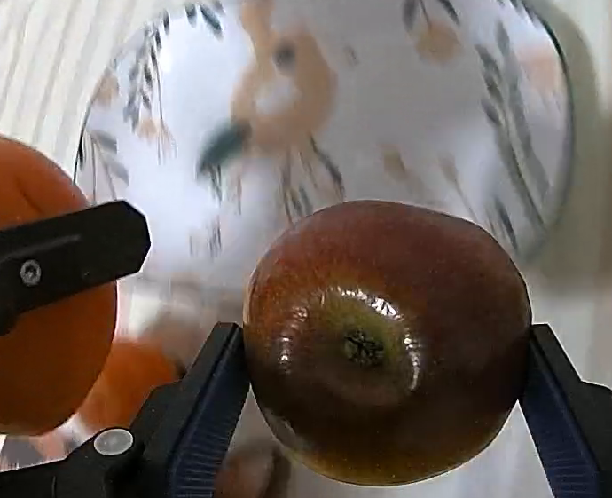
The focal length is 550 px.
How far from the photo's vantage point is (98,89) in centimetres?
31.1

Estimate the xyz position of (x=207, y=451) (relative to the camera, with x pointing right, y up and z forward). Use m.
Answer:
(-0.017, -0.034, 0.087)

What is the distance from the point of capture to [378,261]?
9.6 centimetres

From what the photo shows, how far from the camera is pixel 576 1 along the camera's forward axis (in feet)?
0.675

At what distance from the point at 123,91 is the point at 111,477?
0.286 meters

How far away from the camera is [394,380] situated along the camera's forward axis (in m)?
0.093

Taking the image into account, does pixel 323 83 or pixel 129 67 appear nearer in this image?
pixel 323 83

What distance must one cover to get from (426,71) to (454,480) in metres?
0.177

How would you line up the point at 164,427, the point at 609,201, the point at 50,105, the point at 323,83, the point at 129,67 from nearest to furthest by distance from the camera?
the point at 164,427, the point at 609,201, the point at 323,83, the point at 129,67, the point at 50,105

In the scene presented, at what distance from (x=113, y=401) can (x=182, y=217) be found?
0.337 ft

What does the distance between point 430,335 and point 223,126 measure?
21.7 cm

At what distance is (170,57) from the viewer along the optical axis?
30.3 centimetres

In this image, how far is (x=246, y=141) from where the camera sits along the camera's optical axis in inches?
10.79

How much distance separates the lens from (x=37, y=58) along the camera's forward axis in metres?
0.414

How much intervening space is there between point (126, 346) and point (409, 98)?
0.184 metres

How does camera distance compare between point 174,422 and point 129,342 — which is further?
point 129,342

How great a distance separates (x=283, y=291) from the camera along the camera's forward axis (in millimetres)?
102

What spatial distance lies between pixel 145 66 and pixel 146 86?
0.49 inches

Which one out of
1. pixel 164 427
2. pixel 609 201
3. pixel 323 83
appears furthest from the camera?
pixel 323 83

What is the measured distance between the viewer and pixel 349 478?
0.344 ft

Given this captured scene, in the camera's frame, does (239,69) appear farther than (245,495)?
Yes

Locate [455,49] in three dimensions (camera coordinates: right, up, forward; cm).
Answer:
(6.4, 8.6, 22.1)

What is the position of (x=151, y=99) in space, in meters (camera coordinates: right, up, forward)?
(-0.094, 0.087, 0.313)
